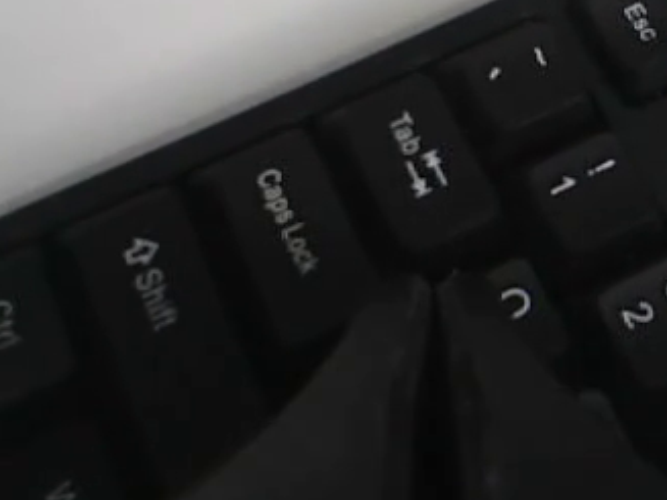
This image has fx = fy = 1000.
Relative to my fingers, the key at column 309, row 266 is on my left.
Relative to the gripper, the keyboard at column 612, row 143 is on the right.
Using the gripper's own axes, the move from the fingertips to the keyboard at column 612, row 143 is 25 millimeters right, 22 millimeters up and 26 millimeters forward.
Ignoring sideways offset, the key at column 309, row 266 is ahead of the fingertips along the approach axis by 15 millimeters.
